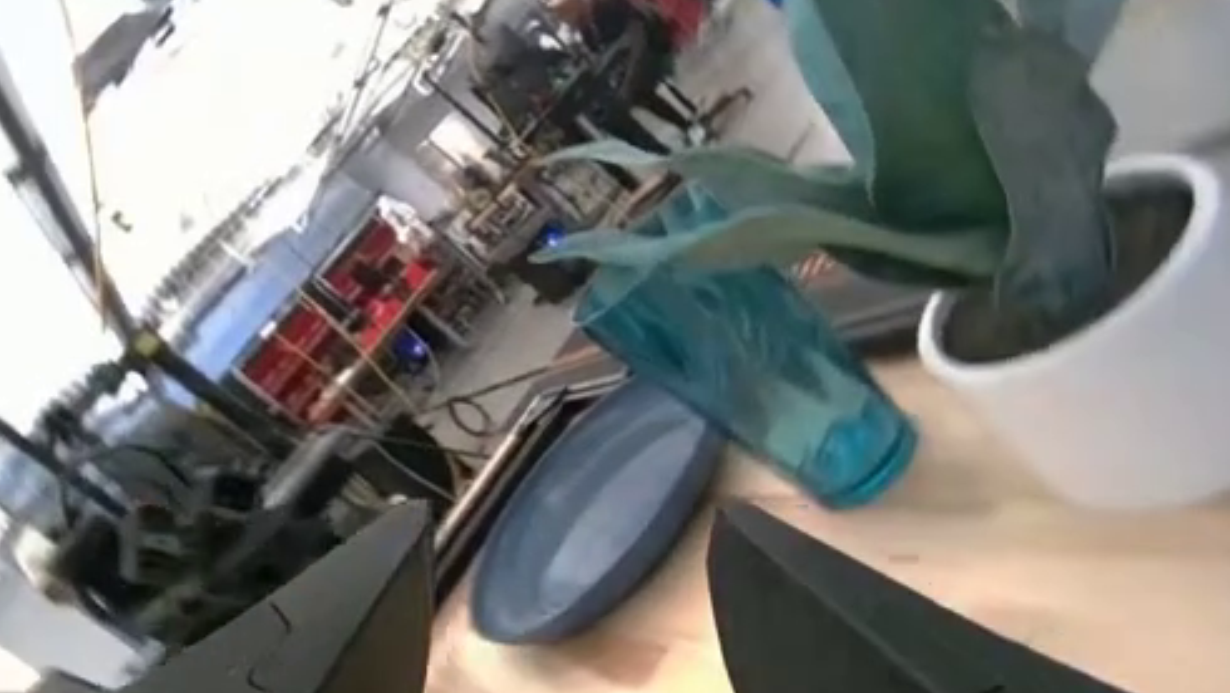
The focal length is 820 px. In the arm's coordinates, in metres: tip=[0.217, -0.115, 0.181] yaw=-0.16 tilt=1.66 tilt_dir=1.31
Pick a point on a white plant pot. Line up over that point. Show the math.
White plant pot: at (1143, 410)
Going straight down, the gripper lands: below the image
Error right in the image ≈ 0.110 m
Error up in the image ≈ 0.138 m
Image right, in the arm's axes = (cos(yaw), sin(yaw)) = (cos(-0.16), sin(-0.16)) = (0.987, -0.159)
Image up, in the arm's axes = (-sin(yaw), cos(yaw)) = (0.159, 0.987)
Move = error right * image right + error up * image up = 0.110 * (0.987, -0.159) + 0.138 * (0.159, 0.987) = (0.131, 0.119) m
Target = tip + move = (0.217, -0.115) + (0.131, 0.119) = (0.348, 0.004) m
Distance to move = sqrt(0.131^2 + 0.119^2) = 0.177 m
Lined up to begin with (within 0.02 m)? 0.177 >= 0.02, so no
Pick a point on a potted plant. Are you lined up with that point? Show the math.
Potted plant: at (1108, 315)
Going straight down, the gripper lands: below the image
Error right in the image ≈ 0.124 m
Error up in the image ≈ 0.143 m
Image right, in the arm's axes = (cos(yaw), sin(yaw)) = (cos(-0.16), sin(-0.16)) = (0.987, -0.159)
Image up, in the arm's axes = (-sin(yaw), cos(yaw)) = (0.159, 0.987)
Move = error right * image right + error up * image up = 0.124 * (0.987, -0.159) + 0.143 * (0.159, 0.987) = (0.145, 0.121) m
Target = tip + move = (0.217, -0.115) + (0.145, 0.121) = (0.362, 0.006) m
Distance to move = sqrt(0.145^2 + 0.121^2) = 0.189 m
Lined up (within 0.02 m)? 0.189 >= 0.02, so no
